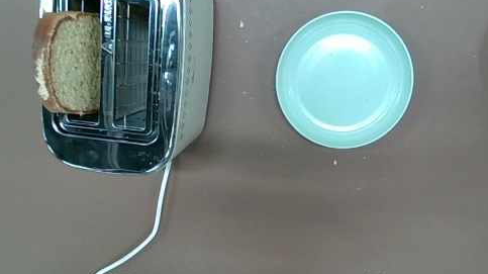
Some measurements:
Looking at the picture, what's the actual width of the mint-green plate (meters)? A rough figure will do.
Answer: Approximately 0.20 m.
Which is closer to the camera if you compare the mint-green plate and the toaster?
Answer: The toaster.
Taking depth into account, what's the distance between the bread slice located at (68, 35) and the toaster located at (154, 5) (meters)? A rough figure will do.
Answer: Approximately 0.09 m.
